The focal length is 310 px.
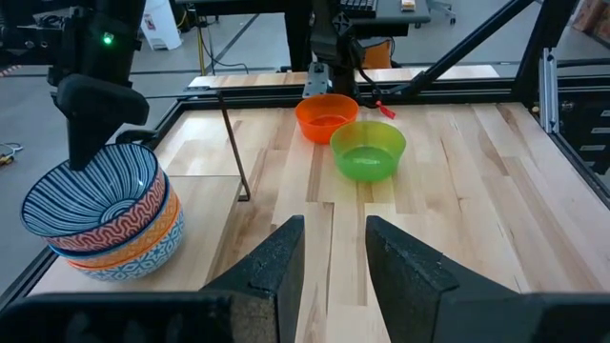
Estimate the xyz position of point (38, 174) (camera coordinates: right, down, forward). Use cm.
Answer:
(-186.3, -0.2, 211.4)

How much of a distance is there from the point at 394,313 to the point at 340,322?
28.7 cm

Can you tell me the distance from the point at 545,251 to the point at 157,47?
14.140 ft

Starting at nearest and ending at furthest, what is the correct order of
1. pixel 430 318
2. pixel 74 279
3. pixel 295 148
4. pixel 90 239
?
pixel 430 318, pixel 90 239, pixel 74 279, pixel 295 148

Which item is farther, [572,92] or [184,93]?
[184,93]

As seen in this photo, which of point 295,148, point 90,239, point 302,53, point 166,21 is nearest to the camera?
point 90,239

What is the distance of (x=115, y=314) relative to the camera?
0.035 metres

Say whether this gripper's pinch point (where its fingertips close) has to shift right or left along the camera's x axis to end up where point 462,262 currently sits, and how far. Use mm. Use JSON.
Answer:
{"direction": "right", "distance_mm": 179}

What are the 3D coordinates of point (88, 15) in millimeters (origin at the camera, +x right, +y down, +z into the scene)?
(-201, -146, 280)

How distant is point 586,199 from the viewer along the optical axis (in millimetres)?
427

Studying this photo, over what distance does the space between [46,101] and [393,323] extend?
394.4cm

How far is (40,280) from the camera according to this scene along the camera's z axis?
1.162 ft

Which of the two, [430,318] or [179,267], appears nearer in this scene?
[430,318]

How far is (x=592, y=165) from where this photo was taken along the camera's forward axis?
694 millimetres

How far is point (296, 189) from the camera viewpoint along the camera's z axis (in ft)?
1.619

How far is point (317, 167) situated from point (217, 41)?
359.1 centimetres

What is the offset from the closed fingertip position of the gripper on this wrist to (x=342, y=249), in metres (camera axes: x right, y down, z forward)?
(0.035, 0.078, 0.294)

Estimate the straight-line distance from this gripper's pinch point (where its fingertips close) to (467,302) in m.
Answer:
0.061

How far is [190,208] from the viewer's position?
1.386 feet

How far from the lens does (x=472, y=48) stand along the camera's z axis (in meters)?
0.566

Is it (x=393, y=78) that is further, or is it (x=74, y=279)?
(x=393, y=78)

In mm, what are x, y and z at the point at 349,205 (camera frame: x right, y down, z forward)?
(61, 45, 458)

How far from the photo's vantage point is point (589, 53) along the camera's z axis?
2.592 meters

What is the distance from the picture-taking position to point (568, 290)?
342mm

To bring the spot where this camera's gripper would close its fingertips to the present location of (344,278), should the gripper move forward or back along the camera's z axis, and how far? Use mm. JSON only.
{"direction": "forward", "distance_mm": 263}

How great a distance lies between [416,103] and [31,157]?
9.172 ft

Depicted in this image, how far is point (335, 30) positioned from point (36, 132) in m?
3.040
